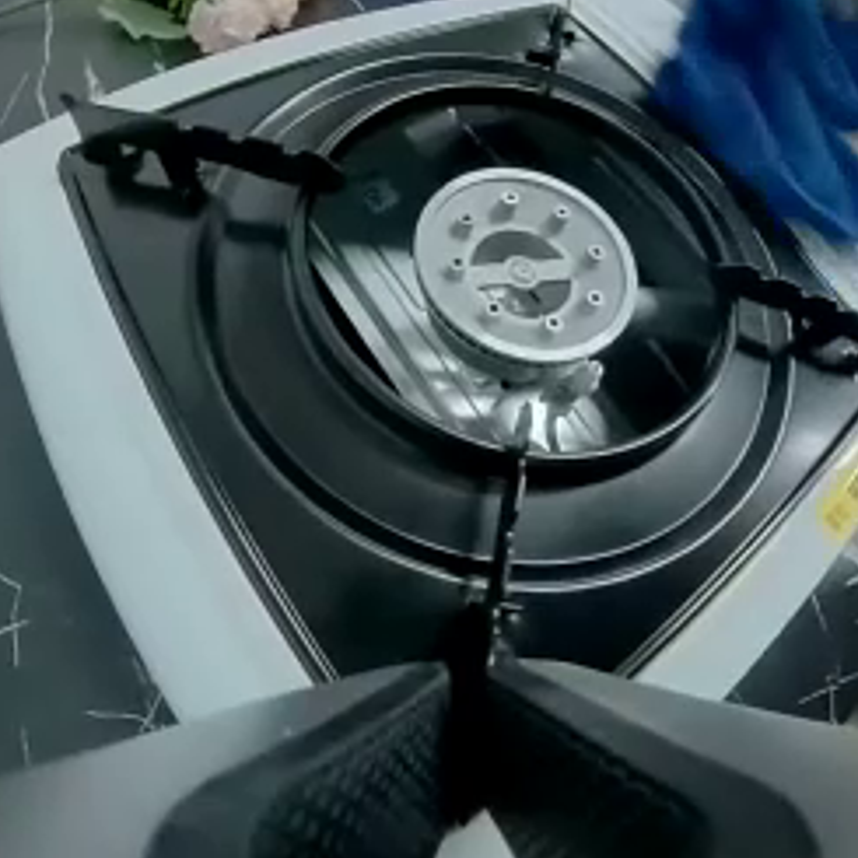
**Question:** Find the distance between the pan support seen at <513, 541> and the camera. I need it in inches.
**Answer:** 5.2 in.

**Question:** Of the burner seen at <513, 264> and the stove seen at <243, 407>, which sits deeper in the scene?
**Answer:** My answer is the burner.

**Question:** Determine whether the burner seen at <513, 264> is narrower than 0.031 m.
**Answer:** no

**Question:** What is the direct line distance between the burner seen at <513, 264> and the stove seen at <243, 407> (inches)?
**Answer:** The distance is about 3.3 in.

